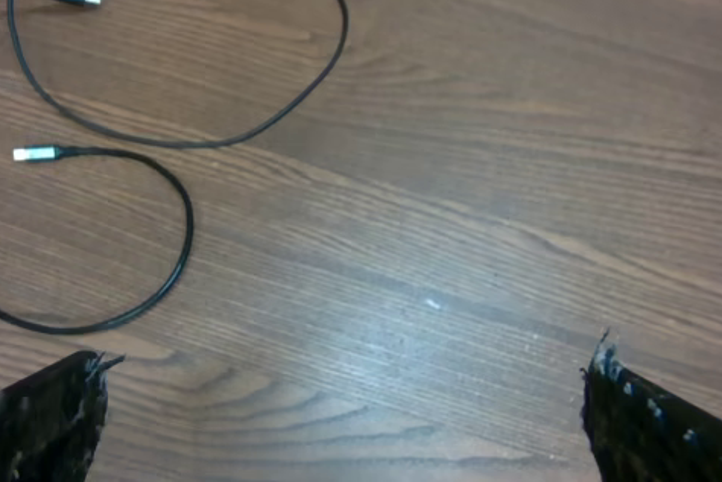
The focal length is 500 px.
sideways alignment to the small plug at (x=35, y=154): left by 235 mm
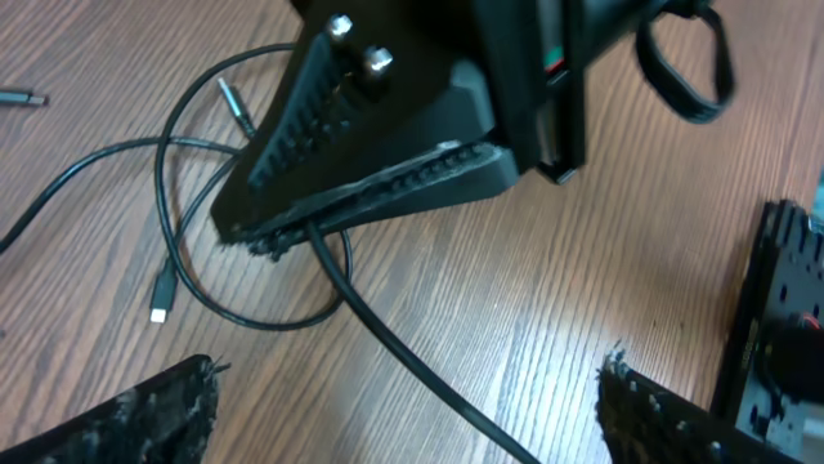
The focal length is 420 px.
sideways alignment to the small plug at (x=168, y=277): left by 160 mm
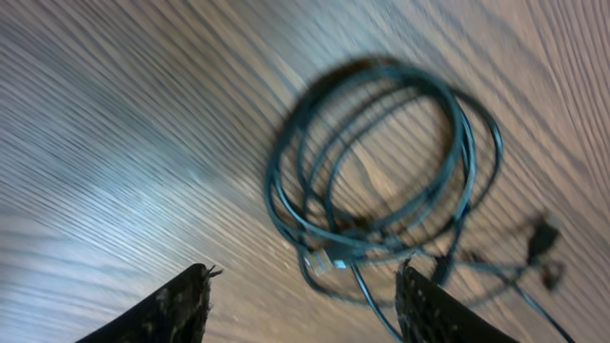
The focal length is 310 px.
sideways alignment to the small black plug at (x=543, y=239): right by 211 mm
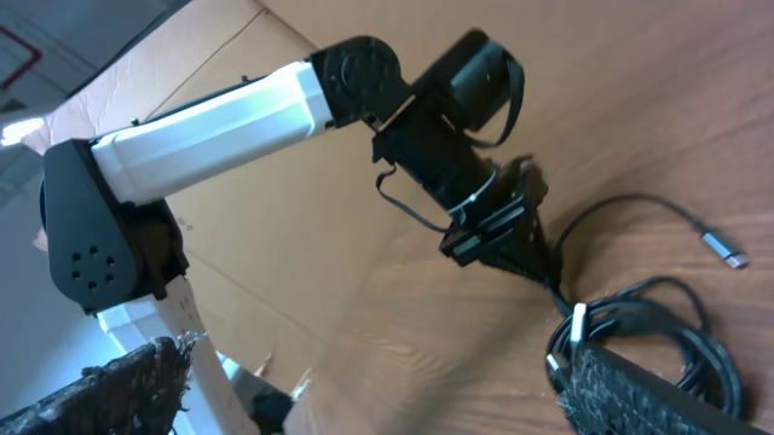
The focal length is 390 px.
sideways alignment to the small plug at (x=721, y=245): right by 228 mm
